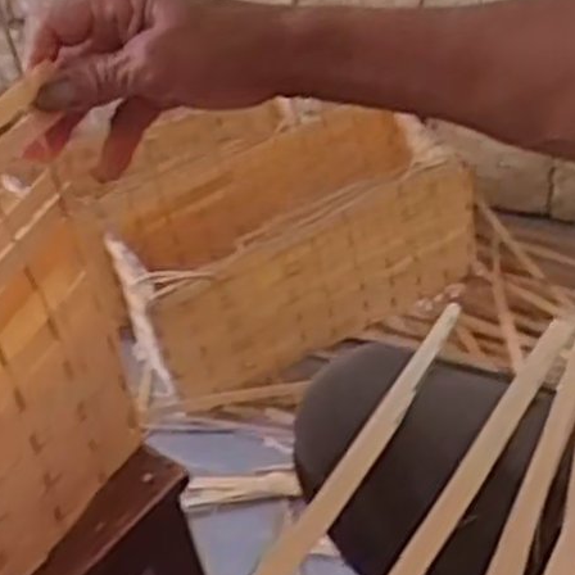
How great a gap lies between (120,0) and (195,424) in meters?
0.73

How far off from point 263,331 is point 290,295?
54mm

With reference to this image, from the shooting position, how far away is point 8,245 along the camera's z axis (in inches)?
18.31

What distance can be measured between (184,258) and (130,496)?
0.62 meters

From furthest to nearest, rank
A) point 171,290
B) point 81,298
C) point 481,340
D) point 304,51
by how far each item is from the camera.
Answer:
1. point 481,340
2. point 171,290
3. point 81,298
4. point 304,51

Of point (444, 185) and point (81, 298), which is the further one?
point (444, 185)

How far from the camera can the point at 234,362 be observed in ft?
3.65

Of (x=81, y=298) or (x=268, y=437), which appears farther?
(x=268, y=437)

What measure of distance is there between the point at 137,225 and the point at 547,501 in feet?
2.53

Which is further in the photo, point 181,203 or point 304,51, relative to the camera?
point 181,203

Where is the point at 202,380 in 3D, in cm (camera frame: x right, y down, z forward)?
(-9.8, 10.6, 110.8)

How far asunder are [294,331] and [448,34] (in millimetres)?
709

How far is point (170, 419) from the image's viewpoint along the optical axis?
1127mm

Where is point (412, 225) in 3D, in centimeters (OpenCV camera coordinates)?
(14.3, -7.2, 110.9)

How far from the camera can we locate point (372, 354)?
0.61 metres

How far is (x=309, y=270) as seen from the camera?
1080 millimetres

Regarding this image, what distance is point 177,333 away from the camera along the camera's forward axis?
106.0 cm

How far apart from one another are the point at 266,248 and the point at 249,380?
175 mm

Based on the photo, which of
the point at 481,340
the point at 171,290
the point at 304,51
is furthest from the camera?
the point at 481,340

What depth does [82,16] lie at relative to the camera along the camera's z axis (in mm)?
478

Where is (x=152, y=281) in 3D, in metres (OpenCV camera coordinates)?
(-0.147, -0.006, 1.040)

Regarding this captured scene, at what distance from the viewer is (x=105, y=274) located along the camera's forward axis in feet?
3.96

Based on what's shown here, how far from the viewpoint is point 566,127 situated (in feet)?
1.42
